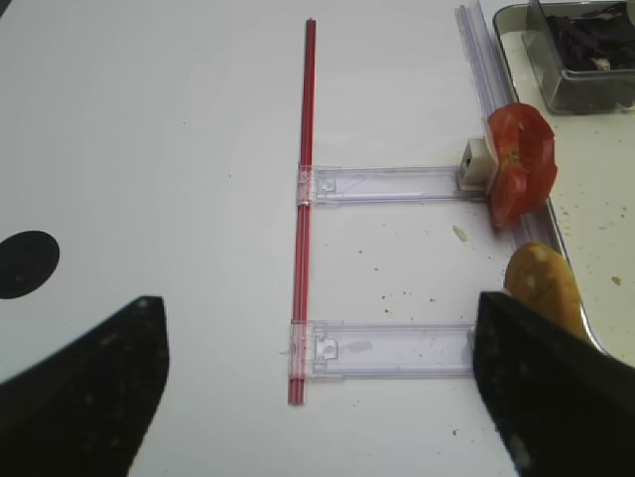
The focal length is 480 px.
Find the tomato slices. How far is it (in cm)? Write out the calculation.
Position in the image: (519, 163)
Edge pixels: (521, 103), (523, 214)
Span in pixels = √((523 − 521)² + (214 − 103)²) = 111 px
Physical span ≈ 8.4 cm
Distance from the camera = focal length × physical span ÷ span in pixels = 480 × 8.4 ÷ 111 = 36.3 cm
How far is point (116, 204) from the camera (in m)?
0.41
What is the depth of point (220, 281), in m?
0.36
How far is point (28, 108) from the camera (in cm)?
48.2
